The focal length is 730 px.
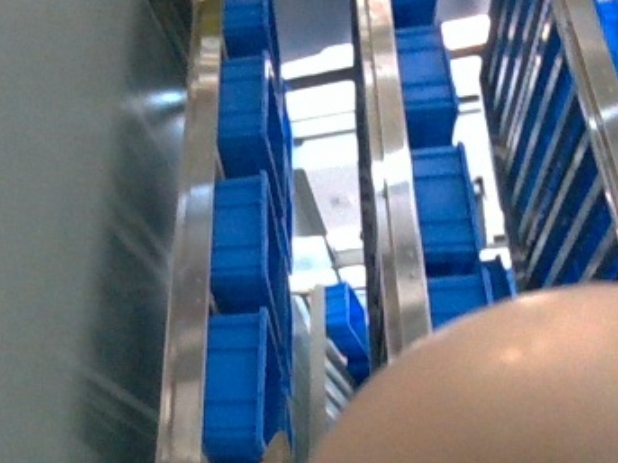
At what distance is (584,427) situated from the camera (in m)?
0.071

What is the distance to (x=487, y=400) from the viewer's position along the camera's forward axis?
0.077 meters

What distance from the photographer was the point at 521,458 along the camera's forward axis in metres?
0.071

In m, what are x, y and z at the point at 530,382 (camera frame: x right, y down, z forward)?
(0.023, 0.016, 0.076)

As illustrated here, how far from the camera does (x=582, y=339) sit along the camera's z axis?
0.078 m

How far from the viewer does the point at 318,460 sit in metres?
0.087

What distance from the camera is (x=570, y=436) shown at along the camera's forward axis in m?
0.071

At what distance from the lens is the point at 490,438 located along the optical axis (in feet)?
0.241

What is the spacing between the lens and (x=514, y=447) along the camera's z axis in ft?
0.236

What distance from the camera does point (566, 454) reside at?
7.0 cm
